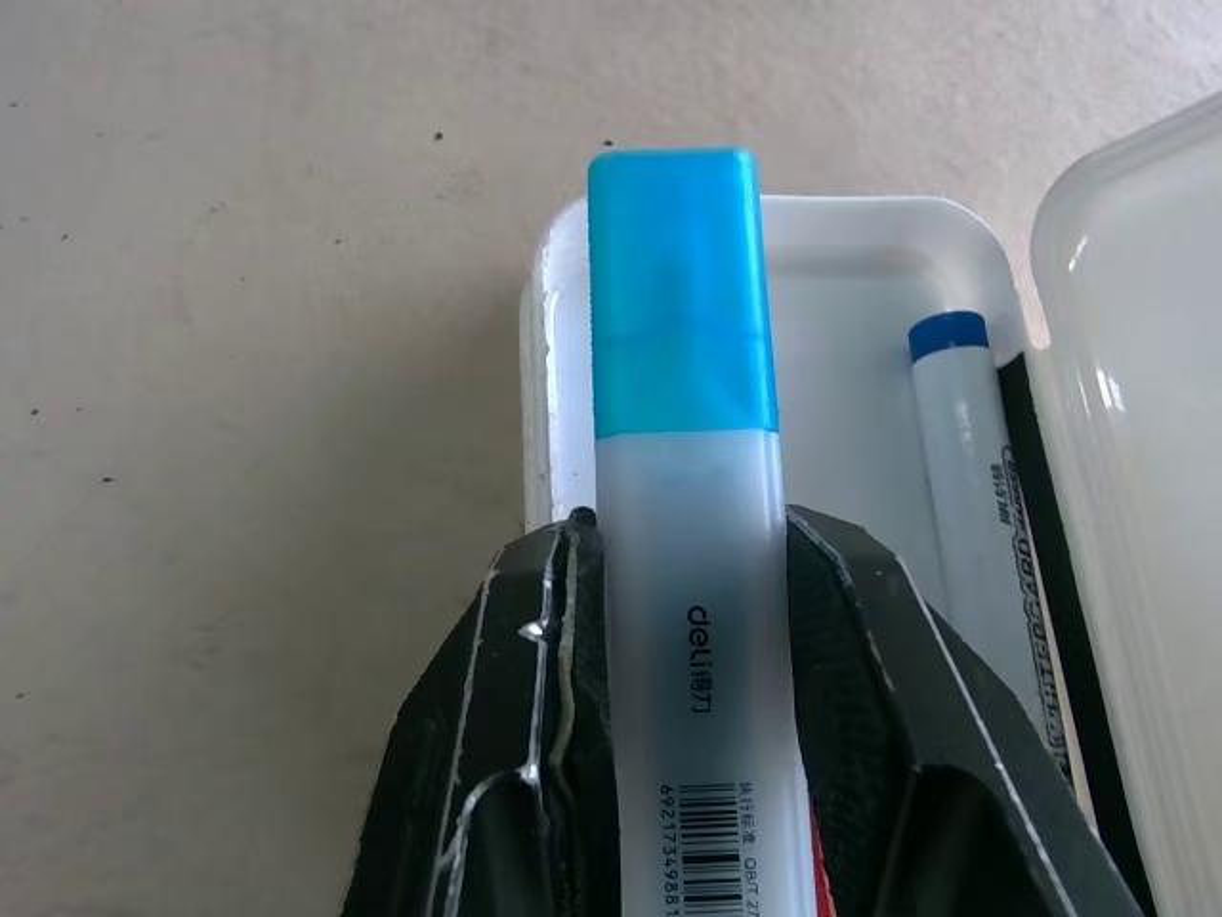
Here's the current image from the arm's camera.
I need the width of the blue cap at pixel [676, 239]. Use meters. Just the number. 0.022
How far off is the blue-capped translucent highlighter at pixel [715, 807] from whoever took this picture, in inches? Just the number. 3.3
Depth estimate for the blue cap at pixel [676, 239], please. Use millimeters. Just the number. 93
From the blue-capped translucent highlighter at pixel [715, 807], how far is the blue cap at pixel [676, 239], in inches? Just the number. 2.6
